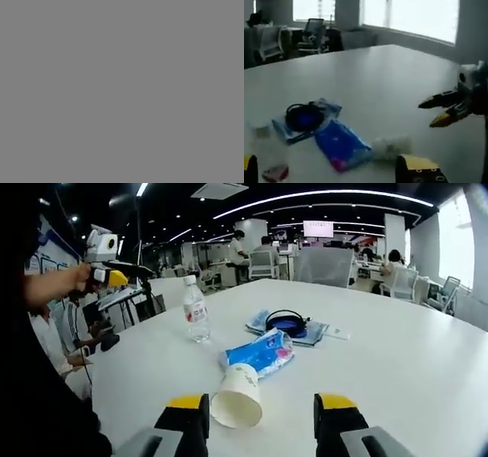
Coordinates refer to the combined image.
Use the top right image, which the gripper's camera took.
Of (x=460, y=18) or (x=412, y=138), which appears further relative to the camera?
(x=460, y=18)

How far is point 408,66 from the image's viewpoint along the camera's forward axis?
1000 millimetres

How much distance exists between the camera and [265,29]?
6.974 feet

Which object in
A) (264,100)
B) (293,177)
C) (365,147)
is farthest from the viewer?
(264,100)

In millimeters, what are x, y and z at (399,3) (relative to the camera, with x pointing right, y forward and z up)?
(553, 2170, 1286)

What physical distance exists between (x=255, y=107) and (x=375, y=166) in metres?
0.446

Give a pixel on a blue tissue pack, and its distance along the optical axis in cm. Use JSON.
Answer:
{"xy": [340, 145], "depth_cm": 38.4}

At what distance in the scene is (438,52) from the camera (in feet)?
6.652

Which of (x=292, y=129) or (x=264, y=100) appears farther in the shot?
(x=264, y=100)

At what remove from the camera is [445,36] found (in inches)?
75.81

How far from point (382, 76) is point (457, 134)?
1.535 feet

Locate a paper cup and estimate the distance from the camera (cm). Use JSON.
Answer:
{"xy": [392, 146], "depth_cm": 36.5}

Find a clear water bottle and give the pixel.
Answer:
(271, 160)

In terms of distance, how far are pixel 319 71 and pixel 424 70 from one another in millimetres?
626

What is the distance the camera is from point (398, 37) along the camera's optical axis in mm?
2328

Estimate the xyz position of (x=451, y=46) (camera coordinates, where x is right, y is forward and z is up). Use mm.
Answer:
(1148, 1876, 547)

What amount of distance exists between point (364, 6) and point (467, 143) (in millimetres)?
2695

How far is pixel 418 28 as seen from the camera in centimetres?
213.7

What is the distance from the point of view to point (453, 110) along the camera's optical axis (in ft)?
1.059

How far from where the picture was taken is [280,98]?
561 millimetres

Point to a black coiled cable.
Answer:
[302,116]
